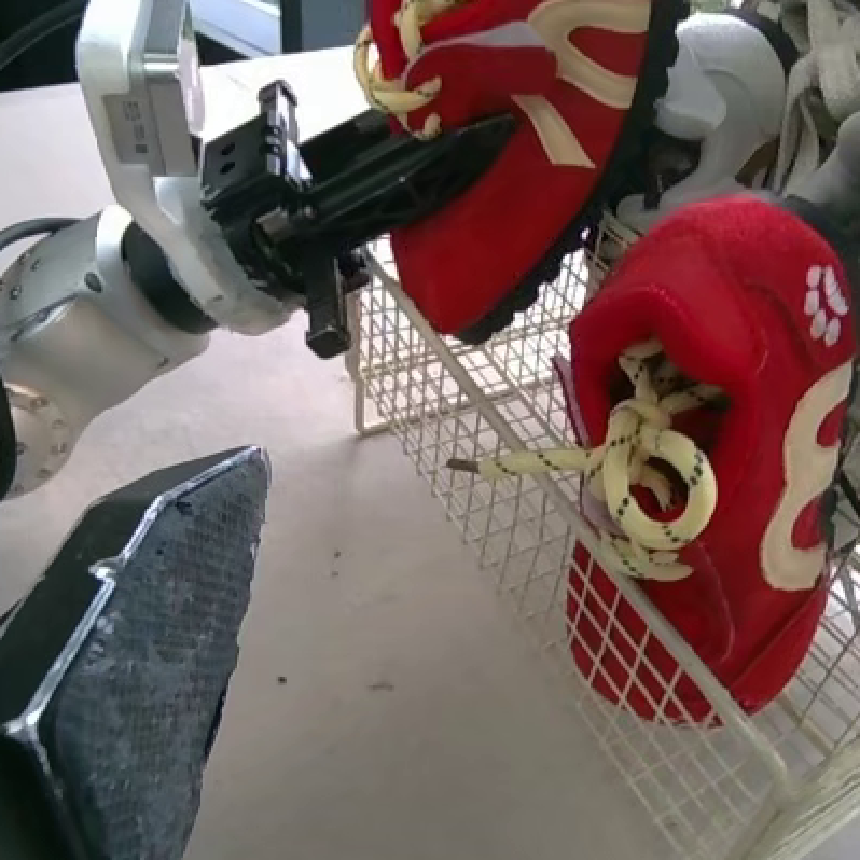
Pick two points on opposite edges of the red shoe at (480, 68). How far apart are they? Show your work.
True span: about 8.1 cm
Edge pixels: (371, 32), (649, 124)
Span in pixels = sqrt((649 - 371)^2 + (124 - 32)^2) = 293 px
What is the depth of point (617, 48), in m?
0.22
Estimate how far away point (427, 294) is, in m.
0.28
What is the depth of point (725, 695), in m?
0.19
